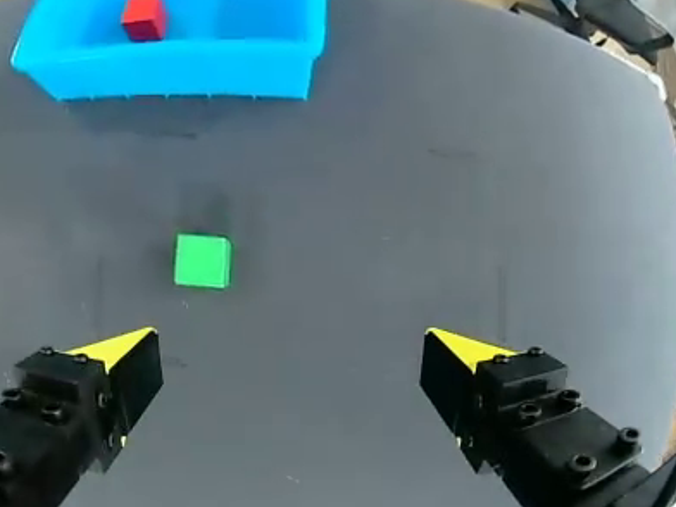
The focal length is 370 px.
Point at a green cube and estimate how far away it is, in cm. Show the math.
Location: (202, 261)
Endpoints: (201, 286), (205, 234)
Apparent size = √((205 − 201)² + (286 − 234)²) = 52 px
Actual size ≈ 3.0 cm
Depth = focal length × actual size ÷ apparent size = 370 × 3.0 ÷ 52 = 21.3 cm
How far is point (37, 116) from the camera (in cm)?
24.4
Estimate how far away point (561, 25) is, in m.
1.158
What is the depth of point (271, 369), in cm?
22.2
